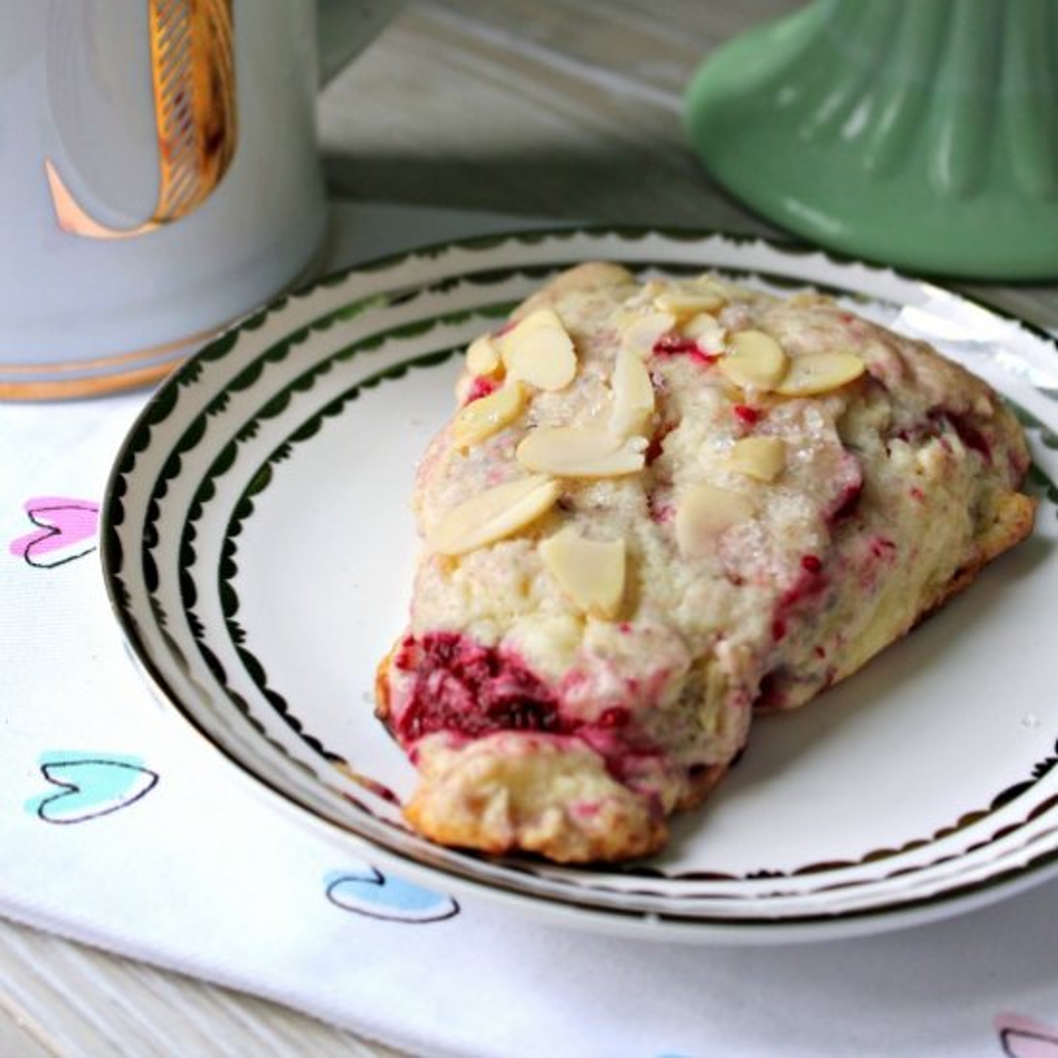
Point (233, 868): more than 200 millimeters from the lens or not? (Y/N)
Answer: Y
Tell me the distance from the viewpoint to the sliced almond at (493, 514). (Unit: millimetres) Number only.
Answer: 338
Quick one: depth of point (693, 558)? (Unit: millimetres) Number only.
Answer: 332
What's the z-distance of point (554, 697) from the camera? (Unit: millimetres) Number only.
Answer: 318
